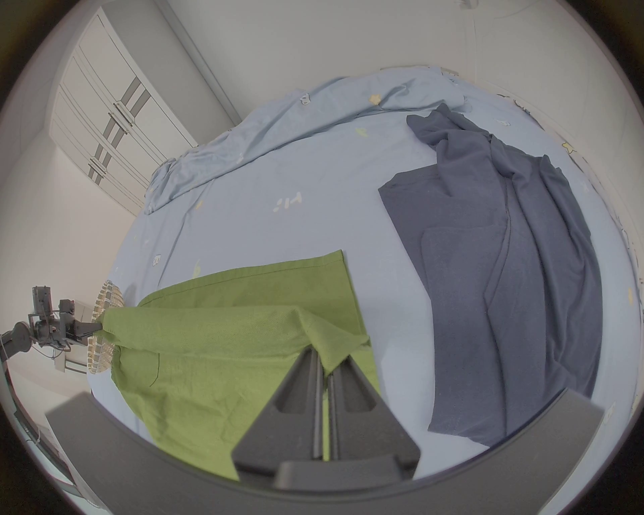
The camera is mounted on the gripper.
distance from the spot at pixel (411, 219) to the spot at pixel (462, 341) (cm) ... 13.5
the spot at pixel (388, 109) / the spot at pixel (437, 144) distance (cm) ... 22.0
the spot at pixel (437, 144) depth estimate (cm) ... 22.0
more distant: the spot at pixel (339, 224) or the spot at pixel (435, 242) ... spot at pixel (339, 224)
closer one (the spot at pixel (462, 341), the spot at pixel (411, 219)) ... spot at pixel (462, 341)
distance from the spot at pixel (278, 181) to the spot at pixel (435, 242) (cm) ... 28.3
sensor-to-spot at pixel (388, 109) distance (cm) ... 33.6
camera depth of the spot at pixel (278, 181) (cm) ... 31.1
